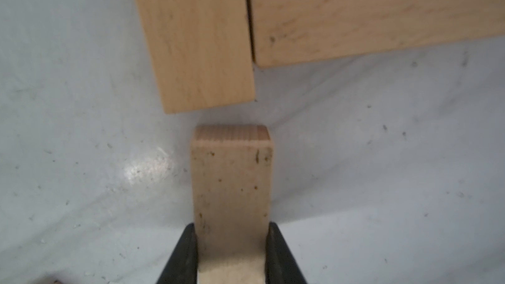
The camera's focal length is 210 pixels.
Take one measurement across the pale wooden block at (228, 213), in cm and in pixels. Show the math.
Real size ≈ 2.8 cm
Edges: (194, 213), (269, 213)
Size in pixels = 269 - 194 = 75 px
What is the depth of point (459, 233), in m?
0.104
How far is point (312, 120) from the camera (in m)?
0.082
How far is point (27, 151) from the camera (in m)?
0.084
